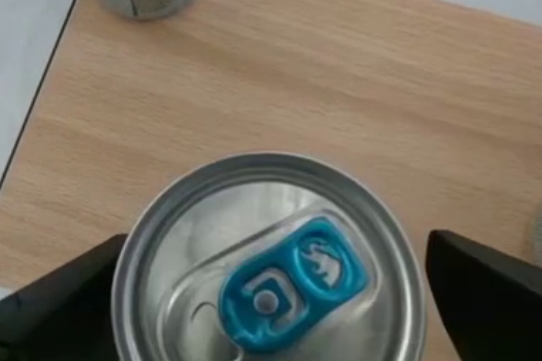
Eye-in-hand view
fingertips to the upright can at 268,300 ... 28 millimeters.
